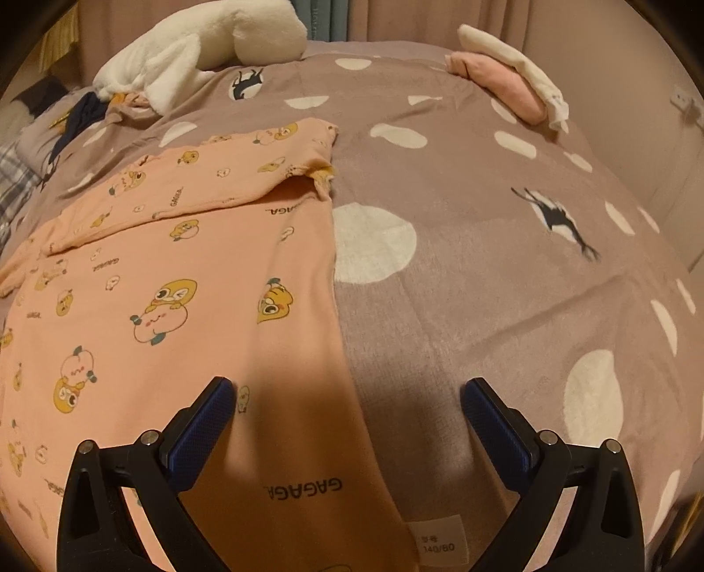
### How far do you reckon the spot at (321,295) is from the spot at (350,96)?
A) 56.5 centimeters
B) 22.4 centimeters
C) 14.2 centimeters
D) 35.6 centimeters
D) 35.6 centimeters

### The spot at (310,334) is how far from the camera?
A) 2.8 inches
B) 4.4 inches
B) 4.4 inches

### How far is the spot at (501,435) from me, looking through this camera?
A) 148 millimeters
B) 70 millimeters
B) 70 millimeters

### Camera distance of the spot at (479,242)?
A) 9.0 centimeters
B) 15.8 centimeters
B) 15.8 centimeters

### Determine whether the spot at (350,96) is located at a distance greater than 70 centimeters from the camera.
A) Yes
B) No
B) No

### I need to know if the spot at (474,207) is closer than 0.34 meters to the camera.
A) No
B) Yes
B) Yes

